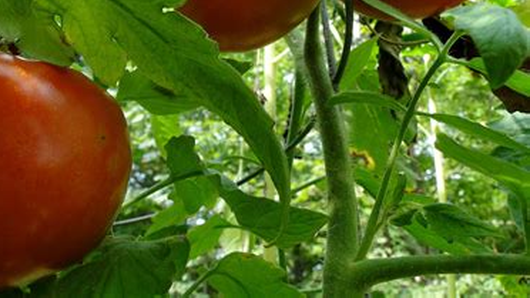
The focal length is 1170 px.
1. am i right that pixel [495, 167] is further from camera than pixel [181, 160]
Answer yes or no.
No.
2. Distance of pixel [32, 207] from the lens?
13.8 inches.
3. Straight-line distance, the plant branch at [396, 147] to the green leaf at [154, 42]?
3.5 inches.
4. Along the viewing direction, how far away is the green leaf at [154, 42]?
15.1 inches.
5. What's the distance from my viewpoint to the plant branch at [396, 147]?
15.3 inches.
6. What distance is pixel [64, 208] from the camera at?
14.0 inches.
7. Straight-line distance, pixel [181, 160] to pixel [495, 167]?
4.8 inches.
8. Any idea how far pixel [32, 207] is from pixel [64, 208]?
0.4 inches.
